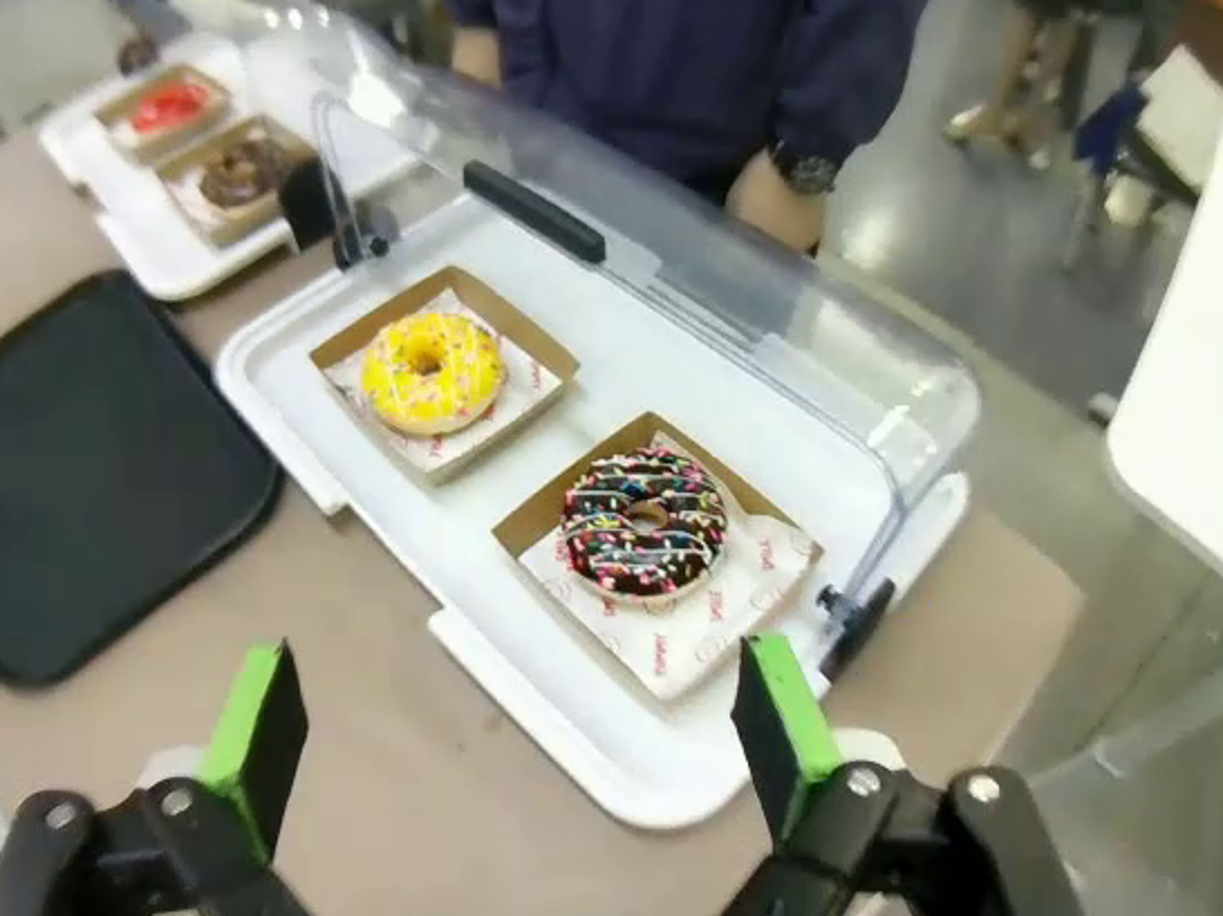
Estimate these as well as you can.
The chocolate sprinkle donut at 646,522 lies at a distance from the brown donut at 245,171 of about 0.496 meters.
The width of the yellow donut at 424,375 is 0.093 meters.
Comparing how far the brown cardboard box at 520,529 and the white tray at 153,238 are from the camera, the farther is the white tray.
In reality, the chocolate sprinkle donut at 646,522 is 0.090 meters wide.
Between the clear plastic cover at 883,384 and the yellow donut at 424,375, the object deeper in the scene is the yellow donut.
